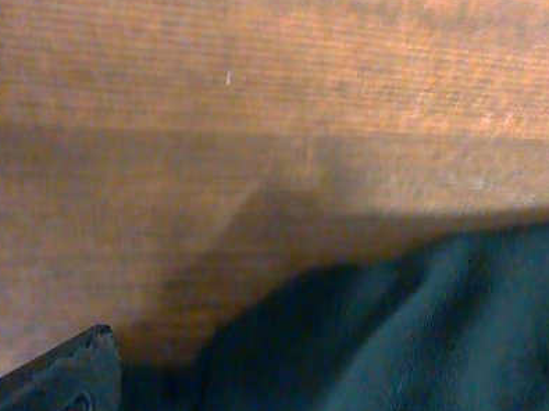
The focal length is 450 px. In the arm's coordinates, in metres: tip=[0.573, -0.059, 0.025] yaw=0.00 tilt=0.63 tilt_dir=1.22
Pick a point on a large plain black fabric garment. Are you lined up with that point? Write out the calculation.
Large plain black fabric garment: pixel (392, 347)
Spot straight below the gripper: (305, 324)
Error right in the picture ≈ 0.026 m
Error up in the picture ≈ -0.007 m
Picture right, in the arm's axes = (cos(yaw), sin(yaw)) = (cos(0.00), sin(0.00)) = (1.000, 0.000)
Picture up, in the arm's axes = (-sin(yaw), cos(yaw)) = (0.000, 1.000)
Move = error right × picture right + error up × picture up = 0.026 × (1.000, 0.000) + (-0.007) × (0.000, 1.000) = (0.026, -0.007) m
Goal = tip + move = (0.573, -0.059) + (0.026, -0.007) = (0.599, -0.066) m
Length of the move = √(0.026² + (-0.007)²) = 0.027 m
Lined up (within 0.02 m)? 0.027 ≥ 0.02, so no
